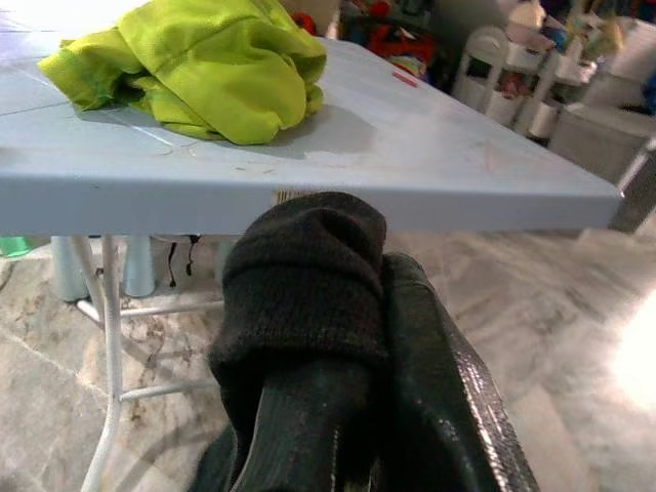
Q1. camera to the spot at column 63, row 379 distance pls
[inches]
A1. 35.7

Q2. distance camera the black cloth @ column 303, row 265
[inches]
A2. 2.6

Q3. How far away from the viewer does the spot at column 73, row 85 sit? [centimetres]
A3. 29.0

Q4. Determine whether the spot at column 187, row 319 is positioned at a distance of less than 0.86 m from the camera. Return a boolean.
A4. False

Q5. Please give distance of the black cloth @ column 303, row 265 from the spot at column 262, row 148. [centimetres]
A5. 26.7

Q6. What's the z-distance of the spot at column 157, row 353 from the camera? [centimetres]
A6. 100.8

